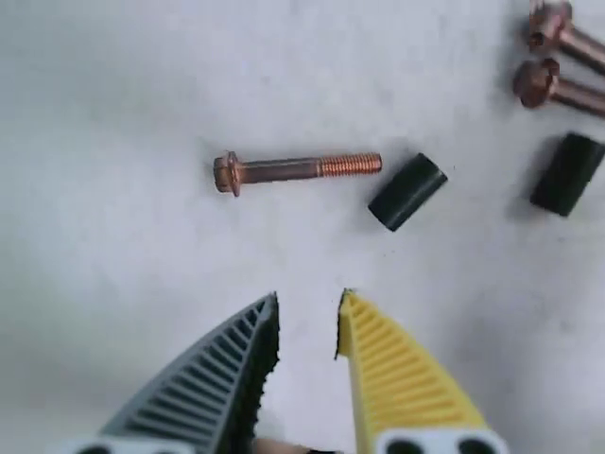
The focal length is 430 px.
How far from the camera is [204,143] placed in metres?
0.20

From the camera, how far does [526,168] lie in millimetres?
206

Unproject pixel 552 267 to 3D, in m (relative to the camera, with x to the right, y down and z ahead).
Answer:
(0.127, 0.021, 0.220)

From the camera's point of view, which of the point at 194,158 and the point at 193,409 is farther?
the point at 194,158

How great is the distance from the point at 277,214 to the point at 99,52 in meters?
0.11

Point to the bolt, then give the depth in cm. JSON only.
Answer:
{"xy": [297, 170], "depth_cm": 19.8}

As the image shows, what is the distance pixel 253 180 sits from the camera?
0.655ft

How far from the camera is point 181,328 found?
0.23 metres

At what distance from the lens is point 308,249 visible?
21.8 centimetres

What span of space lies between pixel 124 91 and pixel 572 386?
0.925 feet

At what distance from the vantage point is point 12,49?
0.19 m

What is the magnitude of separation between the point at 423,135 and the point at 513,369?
0.14 metres

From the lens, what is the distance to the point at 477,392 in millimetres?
240

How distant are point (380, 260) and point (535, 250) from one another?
78mm

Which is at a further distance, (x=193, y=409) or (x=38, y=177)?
(x=38, y=177)

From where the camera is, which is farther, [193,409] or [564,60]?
[564,60]

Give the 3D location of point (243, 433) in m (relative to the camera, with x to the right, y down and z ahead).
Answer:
(-0.013, 0.043, 0.089)

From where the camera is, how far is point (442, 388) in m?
0.09
